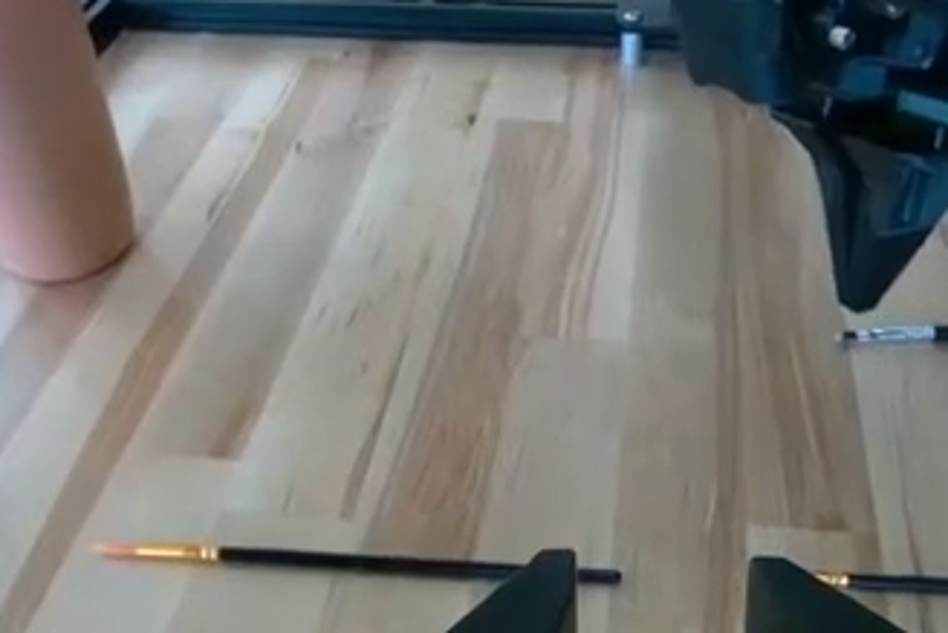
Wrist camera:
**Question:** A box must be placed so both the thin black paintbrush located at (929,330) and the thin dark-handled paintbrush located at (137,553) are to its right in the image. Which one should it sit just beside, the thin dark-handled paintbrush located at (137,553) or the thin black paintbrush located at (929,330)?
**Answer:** the thin dark-handled paintbrush

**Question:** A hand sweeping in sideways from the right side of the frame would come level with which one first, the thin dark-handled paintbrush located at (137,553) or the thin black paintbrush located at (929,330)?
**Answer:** the thin black paintbrush

